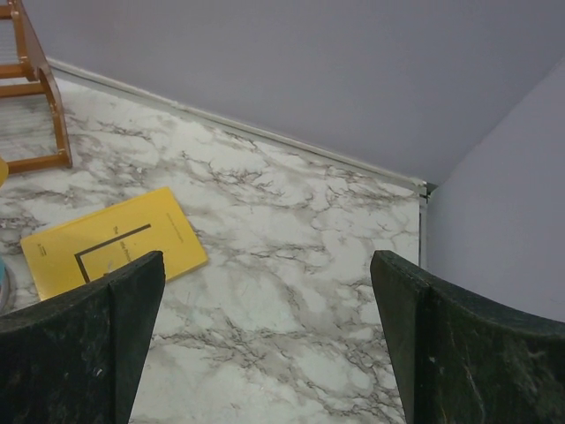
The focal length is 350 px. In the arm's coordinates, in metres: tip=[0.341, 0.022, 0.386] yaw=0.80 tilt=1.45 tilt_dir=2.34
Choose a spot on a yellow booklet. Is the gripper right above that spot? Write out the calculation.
Yellow booklet: at (69, 255)
Spot straight below the gripper: (219, 377)
Error right in the image ≈ -0.221 m
Error up in the image ≈ 0.150 m
Image right, in the arm's axes = (cos(yaw), sin(yaw)) = (cos(0.80), sin(0.80)) = (0.697, 0.717)
Image up, in the arm's axes = (-sin(yaw), cos(yaw)) = (-0.717, 0.697)
Move = error right · image right + error up · image up = -0.221 · (0.697, 0.717) + 0.150 · (-0.717, 0.697) = (-0.262, -0.054) m
Target = tip + move = (0.341, 0.022) + (-0.262, -0.054) = (0.079, -0.032) m
Length of the move = √((-0.262)² + (-0.054)²) = 0.268 m
Lined up (within 0.02 m)? 0.268 ≥ 0.02, so no
